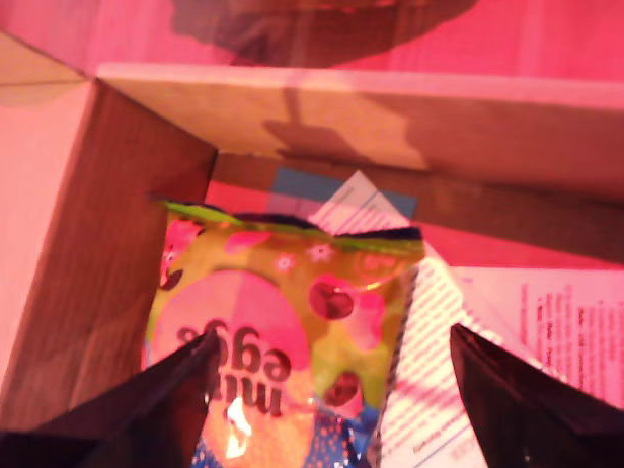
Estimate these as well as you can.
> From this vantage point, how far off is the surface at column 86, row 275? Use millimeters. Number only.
165
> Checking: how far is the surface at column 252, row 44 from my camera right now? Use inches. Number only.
8.3
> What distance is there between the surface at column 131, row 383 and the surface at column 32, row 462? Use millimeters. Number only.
37
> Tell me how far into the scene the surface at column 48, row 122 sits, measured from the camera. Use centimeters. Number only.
15.8
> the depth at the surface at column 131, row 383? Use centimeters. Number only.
9.9
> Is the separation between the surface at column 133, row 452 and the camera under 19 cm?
Yes.
